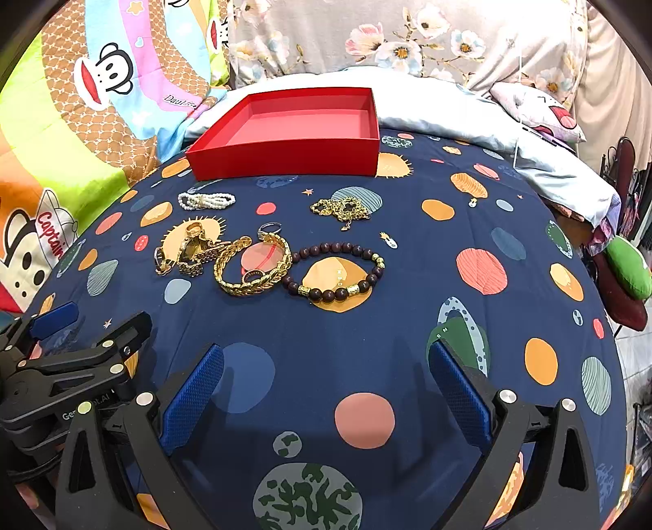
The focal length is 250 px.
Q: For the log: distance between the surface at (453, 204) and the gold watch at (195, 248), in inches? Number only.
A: 9.9
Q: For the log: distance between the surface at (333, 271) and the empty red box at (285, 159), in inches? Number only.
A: 6.4
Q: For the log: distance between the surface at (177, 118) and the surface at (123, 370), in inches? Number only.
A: 23.7
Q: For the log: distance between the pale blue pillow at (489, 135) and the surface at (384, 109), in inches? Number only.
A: 8.7
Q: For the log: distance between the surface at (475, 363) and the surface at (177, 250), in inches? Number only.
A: 9.7
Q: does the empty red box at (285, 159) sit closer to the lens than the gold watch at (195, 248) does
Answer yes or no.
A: No.
